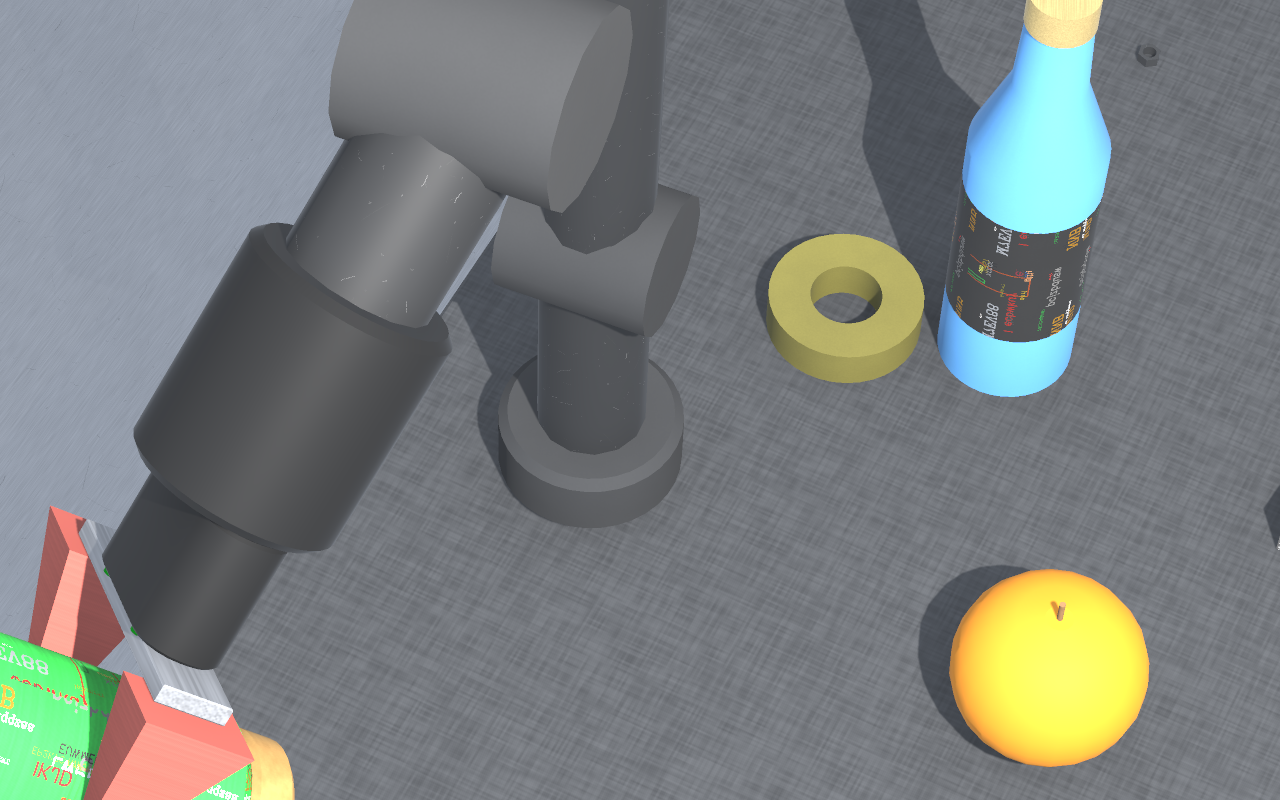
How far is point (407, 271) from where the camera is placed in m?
1.042

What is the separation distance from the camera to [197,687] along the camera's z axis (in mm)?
1058

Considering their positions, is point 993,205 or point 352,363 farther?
point 993,205

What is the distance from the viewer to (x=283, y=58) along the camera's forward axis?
2878 mm

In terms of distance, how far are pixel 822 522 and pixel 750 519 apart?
31mm

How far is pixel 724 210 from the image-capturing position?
171.8cm

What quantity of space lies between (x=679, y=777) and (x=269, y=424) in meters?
0.534

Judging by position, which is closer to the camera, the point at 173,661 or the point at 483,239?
the point at 173,661

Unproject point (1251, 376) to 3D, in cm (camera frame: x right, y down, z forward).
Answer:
(27.2, -1.0, 167.0)

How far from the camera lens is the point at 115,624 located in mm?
1130

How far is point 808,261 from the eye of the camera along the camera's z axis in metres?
1.678

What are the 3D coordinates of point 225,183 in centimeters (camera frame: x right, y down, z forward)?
(-30.9, -16.1, 280.4)

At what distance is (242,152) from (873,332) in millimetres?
1243

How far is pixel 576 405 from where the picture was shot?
1.566 meters

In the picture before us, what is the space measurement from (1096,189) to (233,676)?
41.2 centimetres

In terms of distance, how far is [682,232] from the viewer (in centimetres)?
150.4

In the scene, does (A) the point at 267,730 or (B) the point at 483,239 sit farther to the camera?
(B) the point at 483,239
